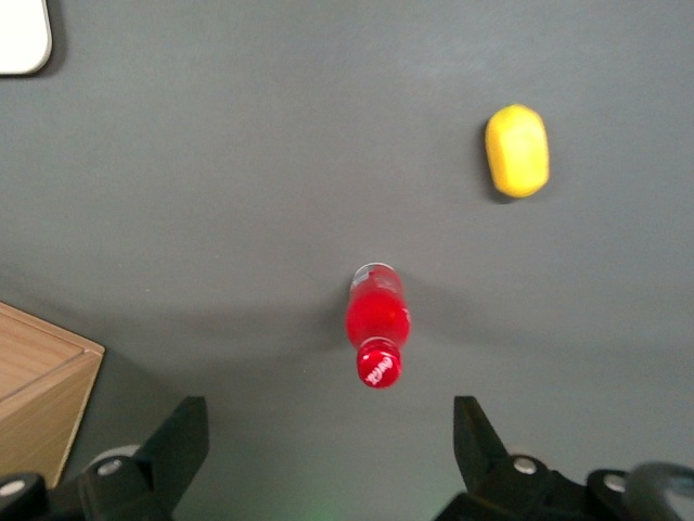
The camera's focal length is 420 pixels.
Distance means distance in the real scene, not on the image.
[INFO] distance between pixel 503,237 and pixel 14,278: 0.521 m
[INFO] the yellow lemon located at 516,150 range from camera: 0.368 m
[INFO] viewer distance to the coke bottle located at 376,323: 0.295 m
[INFO] measured distance the yellow lemon located at 516,150 to the coke bottle located at 376,323: 0.205 m
[INFO] camera range to the tray located at 21,38: 0.392 m
[INFO] far object pixel 529,126 vs pixel 14,278: pixel 14,278
